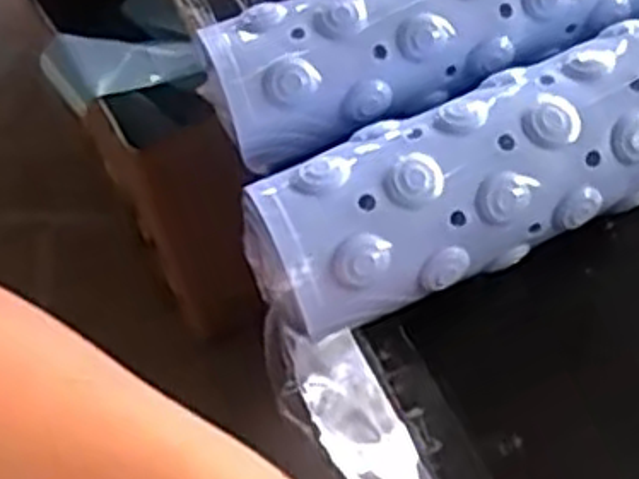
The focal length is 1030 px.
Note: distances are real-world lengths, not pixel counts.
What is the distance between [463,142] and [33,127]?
1286mm

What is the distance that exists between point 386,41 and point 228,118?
9.5 cm

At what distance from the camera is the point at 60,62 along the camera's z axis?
47.30 inches

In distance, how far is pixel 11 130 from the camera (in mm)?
1699

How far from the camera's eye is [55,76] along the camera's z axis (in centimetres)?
114.6

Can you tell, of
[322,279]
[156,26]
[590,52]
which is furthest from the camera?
[156,26]

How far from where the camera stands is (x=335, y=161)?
19.61 inches

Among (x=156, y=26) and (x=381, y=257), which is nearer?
(x=381, y=257)

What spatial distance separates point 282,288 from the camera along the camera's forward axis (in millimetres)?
476

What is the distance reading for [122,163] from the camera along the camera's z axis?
154.7 cm

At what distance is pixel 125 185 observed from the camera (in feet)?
5.157

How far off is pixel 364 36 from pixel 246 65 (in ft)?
0.213

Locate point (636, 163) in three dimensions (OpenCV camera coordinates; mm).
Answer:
(162, -39, 517)

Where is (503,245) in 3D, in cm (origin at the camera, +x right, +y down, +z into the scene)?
(9.2, 0.3, 51.3)

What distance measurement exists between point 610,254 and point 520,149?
4.37 inches

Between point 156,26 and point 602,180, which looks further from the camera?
point 156,26

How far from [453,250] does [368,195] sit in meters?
0.052

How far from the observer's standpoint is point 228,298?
61.42 inches

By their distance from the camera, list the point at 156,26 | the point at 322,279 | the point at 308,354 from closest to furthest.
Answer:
the point at 322,279 < the point at 308,354 < the point at 156,26

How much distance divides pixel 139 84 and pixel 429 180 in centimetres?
83.6

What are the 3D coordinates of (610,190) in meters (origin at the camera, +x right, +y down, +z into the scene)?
(0.149, -0.025, 0.519)

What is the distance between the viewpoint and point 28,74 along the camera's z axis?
176.7 centimetres

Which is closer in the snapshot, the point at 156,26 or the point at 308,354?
the point at 308,354
